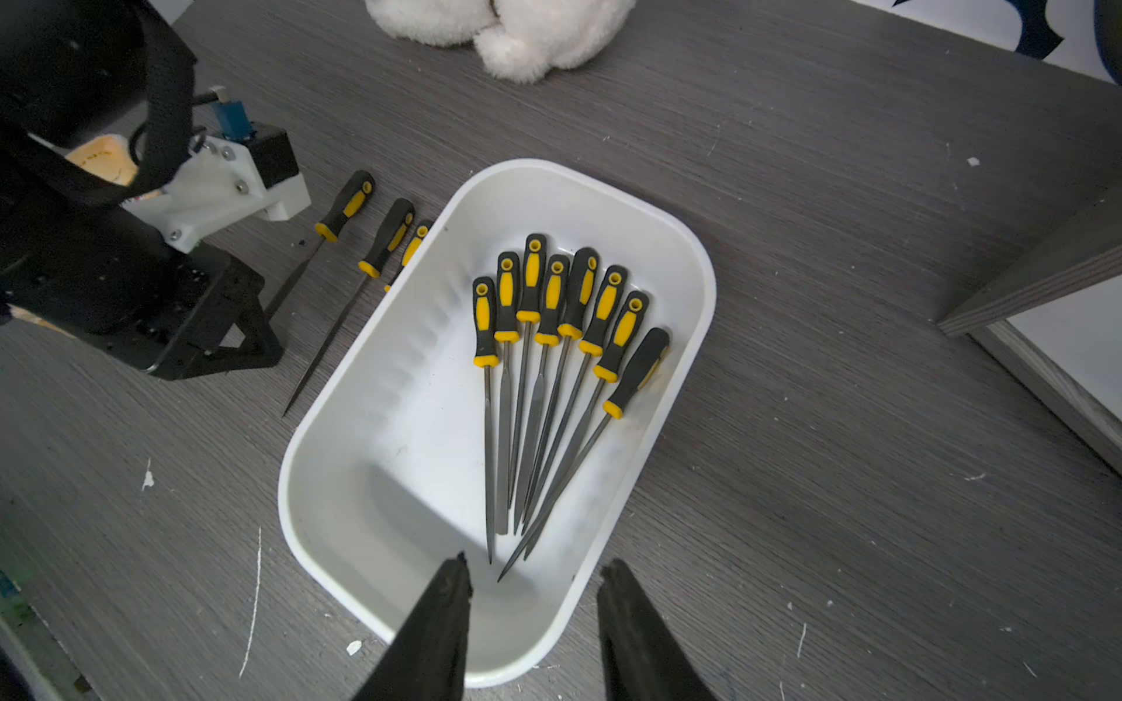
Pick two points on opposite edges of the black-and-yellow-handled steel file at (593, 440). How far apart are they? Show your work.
True size ≈ 16.7 cm
Edge pixels: (511, 567), (665, 330)
Size in pixels = √((665 − 511)² + (567 − 330)²) = 283 px
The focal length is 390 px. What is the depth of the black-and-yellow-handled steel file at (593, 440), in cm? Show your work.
Distance = focal length × true size ÷ size in pixels = 390 × 16.7 ÷ 283 = 23.0 cm
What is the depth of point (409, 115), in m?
0.348
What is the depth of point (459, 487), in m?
0.255
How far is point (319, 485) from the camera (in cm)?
22.1
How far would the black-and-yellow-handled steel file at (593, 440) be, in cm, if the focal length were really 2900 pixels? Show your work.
Distance = focal length × true size ÷ size in pixels = 2900 × 16.7 ÷ 283 = 171.1 cm
